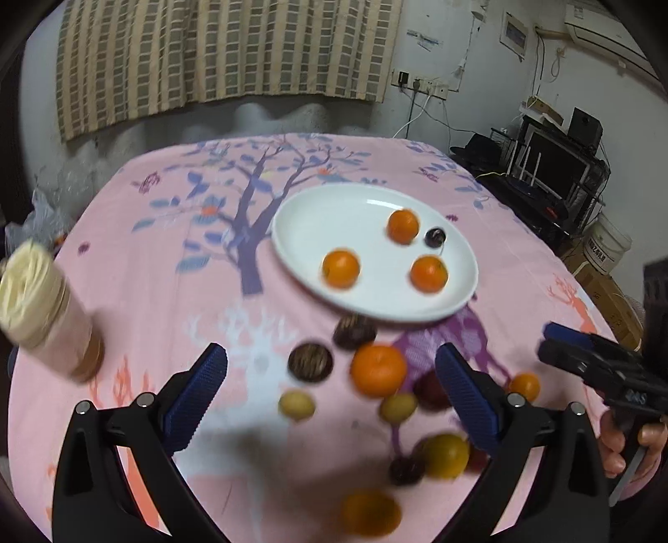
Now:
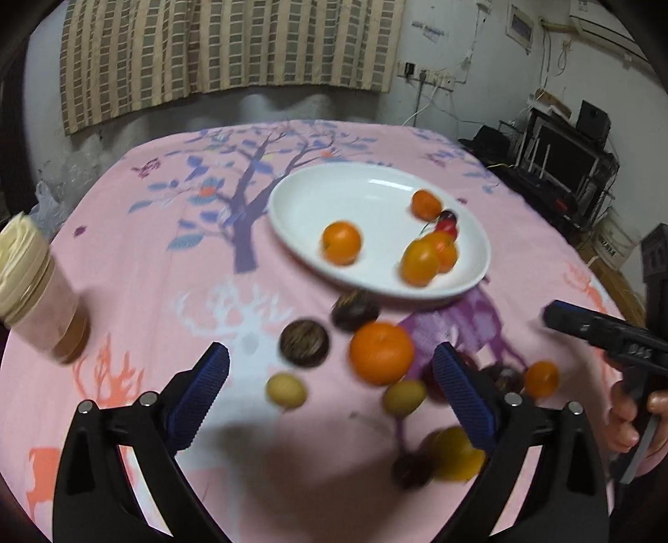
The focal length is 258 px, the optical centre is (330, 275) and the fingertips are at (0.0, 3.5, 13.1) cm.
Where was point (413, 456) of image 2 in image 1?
[407, 459]
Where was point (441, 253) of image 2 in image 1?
[433, 274]
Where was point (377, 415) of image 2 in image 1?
[375, 423]
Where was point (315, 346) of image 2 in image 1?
[321, 365]
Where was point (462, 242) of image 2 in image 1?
[452, 262]
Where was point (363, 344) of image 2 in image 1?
[362, 362]
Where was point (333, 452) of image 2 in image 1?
[338, 457]
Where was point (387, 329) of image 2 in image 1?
[383, 348]
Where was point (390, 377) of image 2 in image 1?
[386, 390]
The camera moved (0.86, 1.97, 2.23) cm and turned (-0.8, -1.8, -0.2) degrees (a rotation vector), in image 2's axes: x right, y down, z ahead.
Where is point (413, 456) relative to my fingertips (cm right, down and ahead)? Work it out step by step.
In image 1: (407, 459)
Lens distortion: too large to triangulate
Depth ≈ 11.6 cm
Right of the camera ≈ 4.8 cm
Down from the camera ≈ 10.5 cm
Offset = (right, down, depth) − fingertips = (4.8, 10.5, 11.6) − (0.0, 3.5, 13.1) = (4.8, 7.0, -1.5) cm
Between the fingers? no
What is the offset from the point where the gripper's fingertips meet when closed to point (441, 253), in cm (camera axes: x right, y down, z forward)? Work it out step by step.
In image 1: (433, 274)
Lens distortion: too large to triangulate
Depth ≈ 23.4 cm
Right of the camera ≈ 10.9 cm
Down from the camera ≈ -2.1 cm
Offset = (right, down, depth) − fingertips = (10.9, -2.1, 23.4) − (0.0, 3.5, 13.1) = (10.9, -5.6, 10.3) cm
Between the fingers? no
